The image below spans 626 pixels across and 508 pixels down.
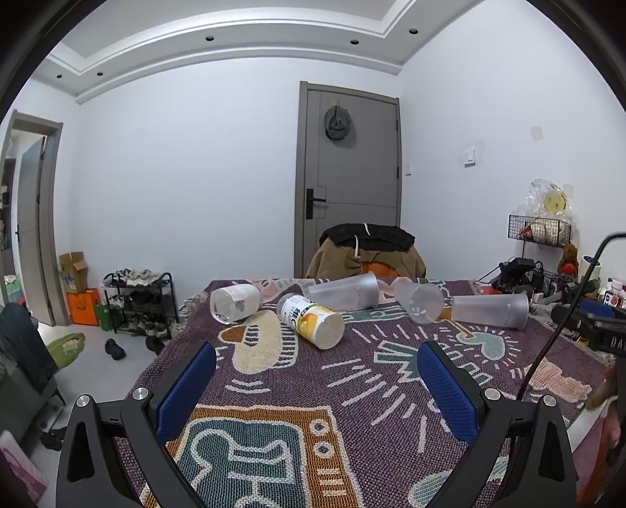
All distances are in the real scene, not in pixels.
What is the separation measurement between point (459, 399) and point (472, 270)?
133.6cm

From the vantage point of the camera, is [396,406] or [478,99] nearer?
[396,406]

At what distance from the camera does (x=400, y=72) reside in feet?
5.01

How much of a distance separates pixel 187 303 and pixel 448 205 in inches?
57.82

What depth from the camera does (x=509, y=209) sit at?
828 millimetres

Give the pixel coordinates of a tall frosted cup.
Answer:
(490,309)

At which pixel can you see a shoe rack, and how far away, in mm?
(137, 301), 1524 mm

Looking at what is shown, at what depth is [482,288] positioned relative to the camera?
72.2cm

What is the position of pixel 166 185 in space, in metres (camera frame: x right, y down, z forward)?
(-1.167, -0.679, 1.544)

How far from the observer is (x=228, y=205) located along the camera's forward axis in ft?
5.54

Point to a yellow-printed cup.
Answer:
(313, 320)

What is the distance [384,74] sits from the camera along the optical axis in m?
1.58

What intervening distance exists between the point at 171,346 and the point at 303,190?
1649 mm

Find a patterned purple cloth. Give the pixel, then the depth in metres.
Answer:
(313, 390), 0.278 metres

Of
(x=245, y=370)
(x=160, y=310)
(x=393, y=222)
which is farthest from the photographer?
(x=393, y=222)

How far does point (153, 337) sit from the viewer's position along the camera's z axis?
4.769ft

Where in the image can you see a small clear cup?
(418, 299)

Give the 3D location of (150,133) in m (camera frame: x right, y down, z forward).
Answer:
(-1.351, -1.140, 1.392)

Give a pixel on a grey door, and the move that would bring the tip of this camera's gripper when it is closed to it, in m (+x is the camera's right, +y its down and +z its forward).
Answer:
[349, 176], offset (0.276, -0.790, 1.661)

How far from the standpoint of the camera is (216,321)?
0.44 meters

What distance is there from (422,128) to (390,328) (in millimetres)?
1663

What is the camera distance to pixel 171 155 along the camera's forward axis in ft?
4.89

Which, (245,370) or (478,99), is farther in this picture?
(478,99)
